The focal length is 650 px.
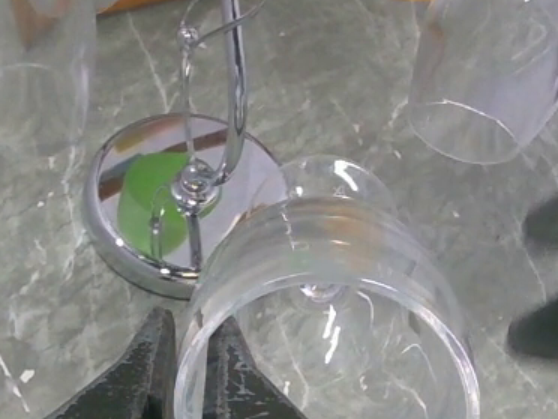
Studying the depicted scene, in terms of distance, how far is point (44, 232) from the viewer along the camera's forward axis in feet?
1.365

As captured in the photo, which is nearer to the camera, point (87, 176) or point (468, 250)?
point (87, 176)

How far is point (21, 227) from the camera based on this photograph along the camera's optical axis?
1.358 ft

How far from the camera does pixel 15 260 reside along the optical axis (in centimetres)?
40.0

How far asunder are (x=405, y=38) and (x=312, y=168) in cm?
19.9

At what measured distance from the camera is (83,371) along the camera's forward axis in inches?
14.54

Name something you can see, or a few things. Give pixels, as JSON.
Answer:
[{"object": "clear wine glass", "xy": [342, 338]}]

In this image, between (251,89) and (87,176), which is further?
(251,89)

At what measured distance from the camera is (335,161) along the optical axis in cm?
51.5

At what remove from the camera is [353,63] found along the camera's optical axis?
0.587 m

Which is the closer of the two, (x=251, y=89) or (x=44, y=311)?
(x=44, y=311)

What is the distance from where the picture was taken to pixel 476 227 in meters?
0.510

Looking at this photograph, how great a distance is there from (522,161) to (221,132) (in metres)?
0.264

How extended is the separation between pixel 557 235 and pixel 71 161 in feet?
1.137

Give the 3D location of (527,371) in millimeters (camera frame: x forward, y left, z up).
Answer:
(446, -167, -110)

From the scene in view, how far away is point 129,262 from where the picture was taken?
40.4cm

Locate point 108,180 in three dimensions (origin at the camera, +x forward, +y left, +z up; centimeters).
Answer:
(42.9, 11.5, 1.9)

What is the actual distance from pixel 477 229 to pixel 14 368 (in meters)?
0.348
